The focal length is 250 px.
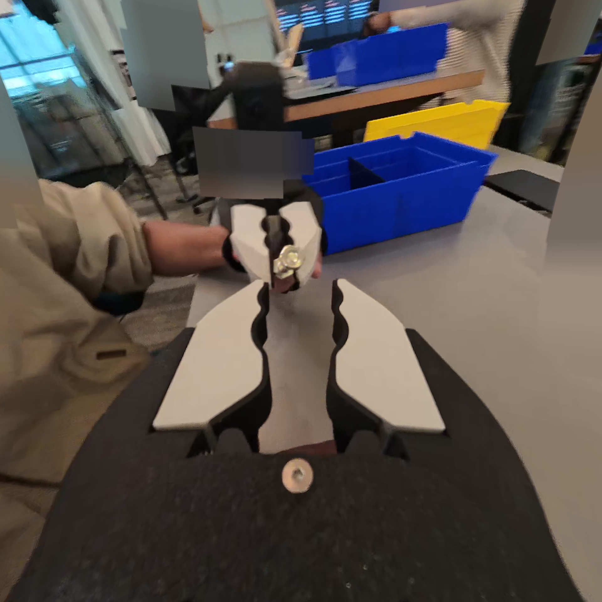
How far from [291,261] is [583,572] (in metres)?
0.252

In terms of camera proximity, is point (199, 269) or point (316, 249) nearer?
point (316, 249)

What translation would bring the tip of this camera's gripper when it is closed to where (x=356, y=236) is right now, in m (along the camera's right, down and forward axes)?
(0.089, -0.093, 0.259)

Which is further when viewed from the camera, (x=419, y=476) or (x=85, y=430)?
(x=85, y=430)

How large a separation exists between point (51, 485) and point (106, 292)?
10.33 inches

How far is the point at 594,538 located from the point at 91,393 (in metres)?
0.508

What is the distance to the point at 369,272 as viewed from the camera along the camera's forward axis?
373 millimetres

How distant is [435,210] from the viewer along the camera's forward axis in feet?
1.321

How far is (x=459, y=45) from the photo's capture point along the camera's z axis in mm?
878

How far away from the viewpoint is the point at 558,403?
215 millimetres

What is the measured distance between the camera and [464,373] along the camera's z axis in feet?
0.803

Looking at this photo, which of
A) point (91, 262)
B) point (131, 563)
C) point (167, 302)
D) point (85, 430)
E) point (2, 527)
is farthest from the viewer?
point (167, 302)

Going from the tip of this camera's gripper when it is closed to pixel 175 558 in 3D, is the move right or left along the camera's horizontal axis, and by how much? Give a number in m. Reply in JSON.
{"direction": "left", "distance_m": 0.019}

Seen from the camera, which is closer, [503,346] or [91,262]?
[503,346]

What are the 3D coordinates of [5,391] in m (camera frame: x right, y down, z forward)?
(-0.309, 0.094, 0.264)

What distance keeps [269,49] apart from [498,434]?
5.160 meters

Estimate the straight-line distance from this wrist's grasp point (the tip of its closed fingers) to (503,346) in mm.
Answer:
245

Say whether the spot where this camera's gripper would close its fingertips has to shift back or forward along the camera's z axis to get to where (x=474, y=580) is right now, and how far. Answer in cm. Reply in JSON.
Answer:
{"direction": "back", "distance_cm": 10.6}

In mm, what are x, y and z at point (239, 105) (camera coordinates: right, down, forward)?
(-48, -152, 196)

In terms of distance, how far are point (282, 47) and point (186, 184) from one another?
2768 mm

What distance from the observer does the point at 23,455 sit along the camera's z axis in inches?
11.04

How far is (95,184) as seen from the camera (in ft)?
1.246

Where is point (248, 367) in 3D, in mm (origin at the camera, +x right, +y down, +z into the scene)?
(-16, 20, 77)

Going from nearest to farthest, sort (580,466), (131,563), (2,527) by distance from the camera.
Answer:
1. (131,563)
2. (580,466)
3. (2,527)

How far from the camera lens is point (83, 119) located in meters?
3.346

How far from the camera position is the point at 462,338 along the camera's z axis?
27.3cm

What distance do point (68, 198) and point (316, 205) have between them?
0.368 m
